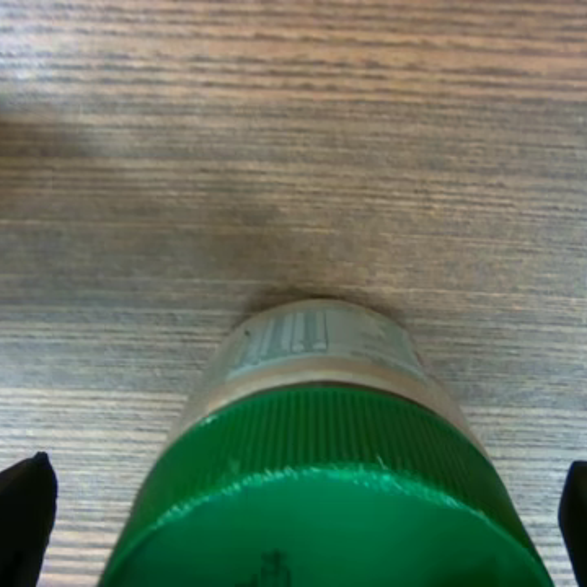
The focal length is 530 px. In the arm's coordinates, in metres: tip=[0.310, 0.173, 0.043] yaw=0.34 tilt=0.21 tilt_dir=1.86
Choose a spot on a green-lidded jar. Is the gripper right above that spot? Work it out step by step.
Green-lidded jar: pixel (322, 483)
Going straight down, the gripper lands at: (305, 374)
Error right in the picture ≈ 0.001 m
Error up in the picture ≈ 0.019 m, ignoring height (the point only appears below the landing spot because of the viewpoint)
Picture right, in the arm's axes = (cos(yaw), sin(yaw)) = (cos(0.34), sin(0.34)) = (0.943, 0.333)
Picture up, in the arm's axes = (-sin(yaw), cos(yaw)) = (-0.333, 0.943)
Move = error right * picture right + error up * picture up = 0.001 * (0.943, 0.333) + 0.019 * (-0.333, 0.943) = (-0.005, 0.018) m
New position = tip + move = (0.310, 0.173) + (-0.005, 0.018) = (0.305, 0.191) m
Length of the move = sqrt((-0.005)^2 + 0.018^2) = 0.019 m
Lined up (within 0.02 m)? 0.019 < 0.02, so yes
